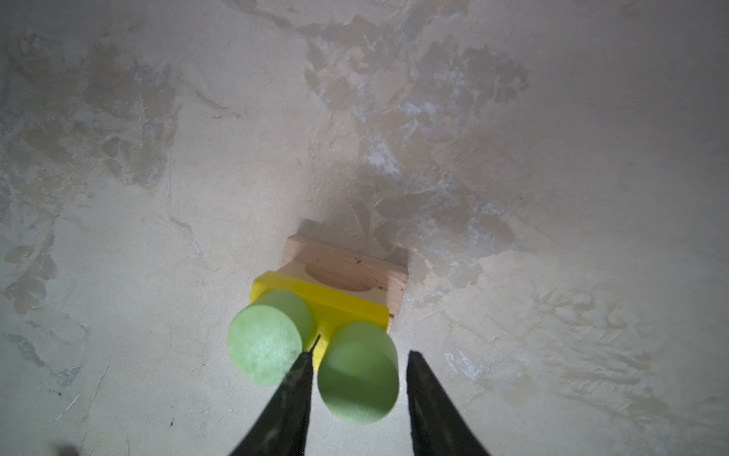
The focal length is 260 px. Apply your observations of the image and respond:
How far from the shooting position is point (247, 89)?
16.3 centimetres

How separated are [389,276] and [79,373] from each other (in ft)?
0.85

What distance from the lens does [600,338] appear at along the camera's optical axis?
151 millimetres

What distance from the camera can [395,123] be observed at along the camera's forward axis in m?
0.15

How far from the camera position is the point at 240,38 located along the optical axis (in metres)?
0.16

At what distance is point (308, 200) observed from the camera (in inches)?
6.51

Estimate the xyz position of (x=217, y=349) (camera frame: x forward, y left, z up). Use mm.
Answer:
(185, 103, -84)

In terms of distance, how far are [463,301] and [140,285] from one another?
22.7 centimetres

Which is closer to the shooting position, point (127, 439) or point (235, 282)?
point (235, 282)

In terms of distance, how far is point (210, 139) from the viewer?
17.0cm

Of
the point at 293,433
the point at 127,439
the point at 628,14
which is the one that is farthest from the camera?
the point at 127,439

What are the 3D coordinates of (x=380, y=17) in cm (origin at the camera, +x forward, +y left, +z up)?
(14.9, -1.1, 11.2)

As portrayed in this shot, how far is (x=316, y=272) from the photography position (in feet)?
0.50

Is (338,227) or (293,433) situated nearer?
(293,433)

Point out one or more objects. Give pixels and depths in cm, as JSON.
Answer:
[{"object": "yellow bar", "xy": [335, 302], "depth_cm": 11.0}]

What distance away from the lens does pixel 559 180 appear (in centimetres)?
14.6

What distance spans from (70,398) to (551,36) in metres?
0.41

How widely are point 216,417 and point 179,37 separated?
25.0 centimetres
